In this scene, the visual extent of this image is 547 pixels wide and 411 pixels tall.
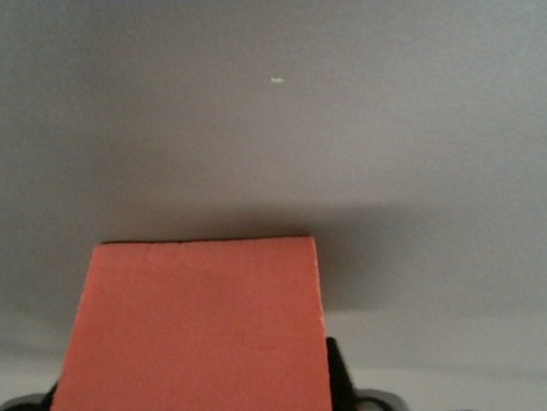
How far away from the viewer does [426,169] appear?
0.439ft

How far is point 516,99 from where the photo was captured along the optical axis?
4.69 inches

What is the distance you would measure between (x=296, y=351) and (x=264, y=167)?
47mm

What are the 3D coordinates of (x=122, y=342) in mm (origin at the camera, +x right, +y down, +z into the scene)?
(-38, 34, 126)

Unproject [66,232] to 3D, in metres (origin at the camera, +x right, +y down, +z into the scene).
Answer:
(-0.064, 0.008, 0.151)

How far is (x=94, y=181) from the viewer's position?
13.7 centimetres

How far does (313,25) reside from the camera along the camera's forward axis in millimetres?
106

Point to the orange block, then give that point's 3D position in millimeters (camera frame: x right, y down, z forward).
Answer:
[192,350], at (-20, 35, 125)

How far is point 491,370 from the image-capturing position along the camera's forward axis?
203mm

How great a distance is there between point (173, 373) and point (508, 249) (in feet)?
0.34

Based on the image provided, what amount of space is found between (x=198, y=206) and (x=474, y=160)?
75 mm

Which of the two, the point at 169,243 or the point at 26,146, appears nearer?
the point at 26,146

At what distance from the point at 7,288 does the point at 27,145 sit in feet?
0.22

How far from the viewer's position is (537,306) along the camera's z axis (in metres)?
0.17

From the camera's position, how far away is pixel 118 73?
0.374 feet

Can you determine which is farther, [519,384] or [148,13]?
[519,384]

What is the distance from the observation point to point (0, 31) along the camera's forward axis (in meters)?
0.11

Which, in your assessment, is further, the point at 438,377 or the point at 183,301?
the point at 438,377
